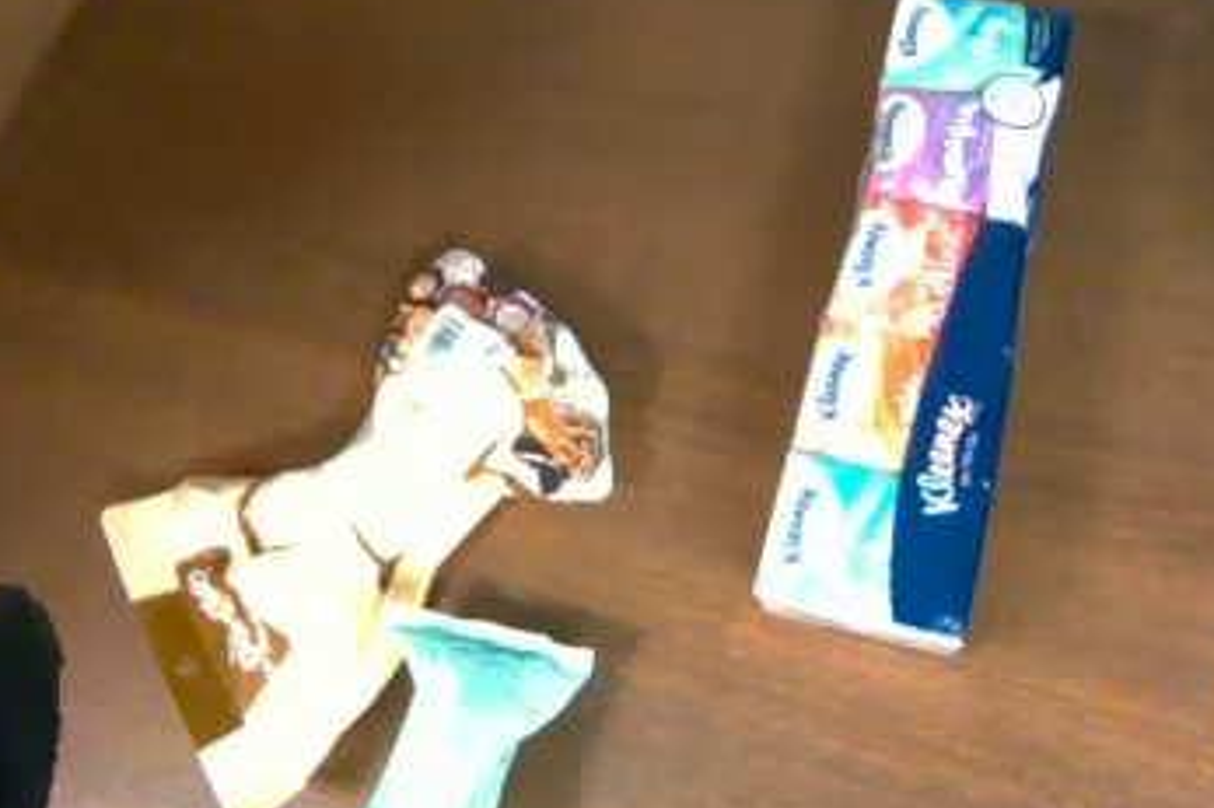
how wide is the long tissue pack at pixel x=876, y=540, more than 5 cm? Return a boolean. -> True
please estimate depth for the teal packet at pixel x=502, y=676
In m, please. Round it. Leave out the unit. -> 0.43
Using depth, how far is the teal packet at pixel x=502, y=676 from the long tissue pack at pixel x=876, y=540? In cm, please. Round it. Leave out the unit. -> 15
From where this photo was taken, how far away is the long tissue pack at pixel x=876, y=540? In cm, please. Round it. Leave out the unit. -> 40
